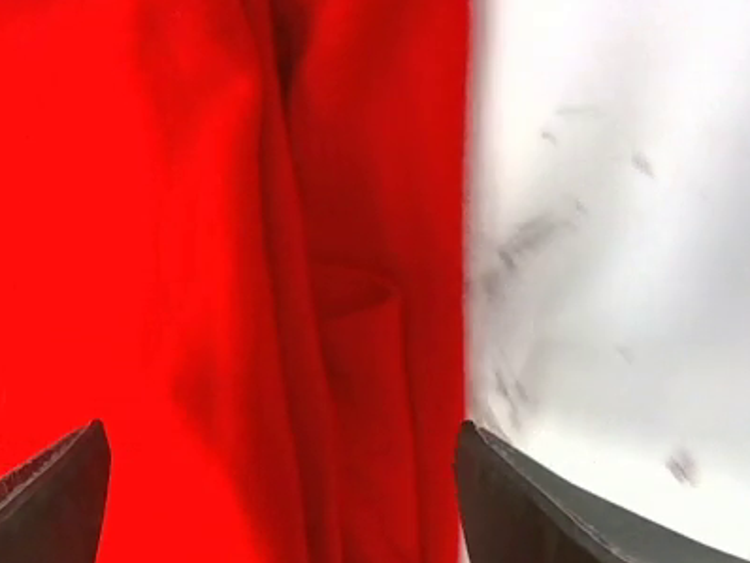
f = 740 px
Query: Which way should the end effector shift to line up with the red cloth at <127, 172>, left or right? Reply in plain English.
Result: To center on the red cloth at <127, 172>, the arm must translate left.
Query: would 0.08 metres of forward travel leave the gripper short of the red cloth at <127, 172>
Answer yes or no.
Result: no
